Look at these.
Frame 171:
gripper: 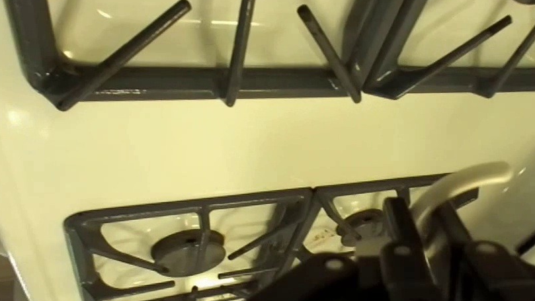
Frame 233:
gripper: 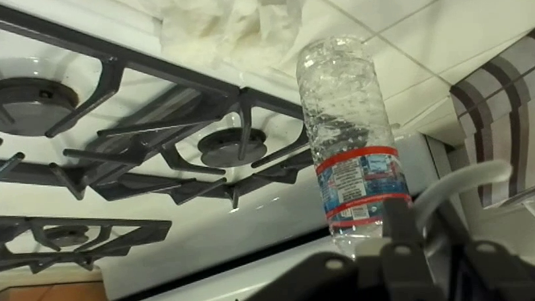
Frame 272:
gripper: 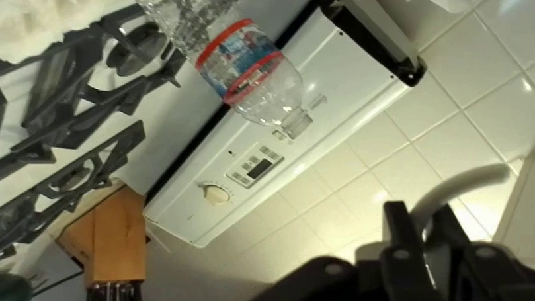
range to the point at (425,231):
14.6 centimetres
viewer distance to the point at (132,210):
128.7 centimetres
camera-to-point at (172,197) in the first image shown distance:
46.9 centimetres
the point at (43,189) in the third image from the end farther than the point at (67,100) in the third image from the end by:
10.4 centimetres
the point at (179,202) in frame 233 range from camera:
65.6 centimetres
